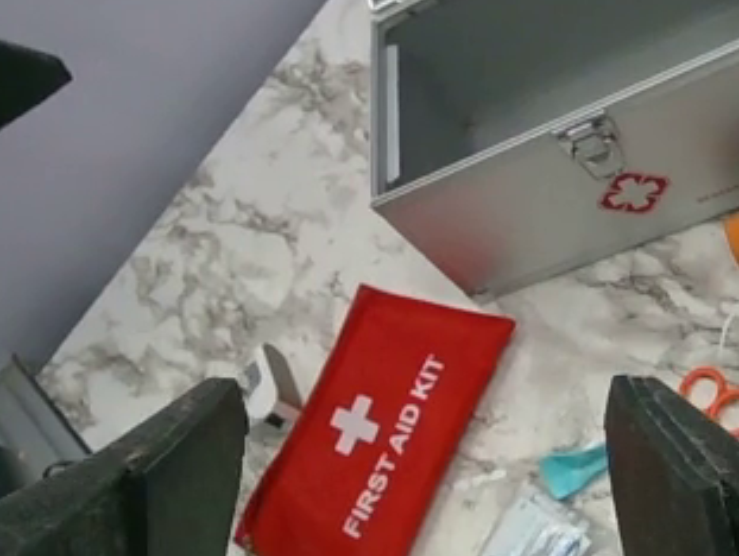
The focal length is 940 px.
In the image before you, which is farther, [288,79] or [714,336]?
[288,79]

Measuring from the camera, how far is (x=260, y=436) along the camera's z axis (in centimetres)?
64.4

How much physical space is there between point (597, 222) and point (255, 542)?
286 mm

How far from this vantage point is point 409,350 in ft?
1.879

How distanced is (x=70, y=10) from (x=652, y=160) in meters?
0.528

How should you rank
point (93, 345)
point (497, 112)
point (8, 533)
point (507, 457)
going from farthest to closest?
point (93, 345)
point (497, 112)
point (507, 457)
point (8, 533)

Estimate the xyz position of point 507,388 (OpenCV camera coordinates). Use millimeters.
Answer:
(82, 65, 547)

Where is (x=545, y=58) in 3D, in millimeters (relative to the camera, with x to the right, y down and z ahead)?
(119, -148, 623)

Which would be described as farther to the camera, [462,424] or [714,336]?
[462,424]

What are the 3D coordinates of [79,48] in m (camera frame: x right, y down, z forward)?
(-0.241, -0.192, 0.809)

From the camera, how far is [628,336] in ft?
1.688

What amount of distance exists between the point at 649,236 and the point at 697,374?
9.3 centimetres

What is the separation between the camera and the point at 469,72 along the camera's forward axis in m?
0.634

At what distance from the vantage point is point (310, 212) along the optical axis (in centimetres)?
73.9

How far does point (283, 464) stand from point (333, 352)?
0.258 feet

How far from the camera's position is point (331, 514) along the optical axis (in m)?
0.552

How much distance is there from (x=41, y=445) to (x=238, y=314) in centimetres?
21.4

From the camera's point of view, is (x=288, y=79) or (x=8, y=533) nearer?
(x=8, y=533)

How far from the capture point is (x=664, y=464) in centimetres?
10.9

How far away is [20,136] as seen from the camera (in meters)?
0.810

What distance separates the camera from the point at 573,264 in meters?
0.557

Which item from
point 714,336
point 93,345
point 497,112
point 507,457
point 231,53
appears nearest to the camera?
point 714,336

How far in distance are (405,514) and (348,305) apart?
0.182 m
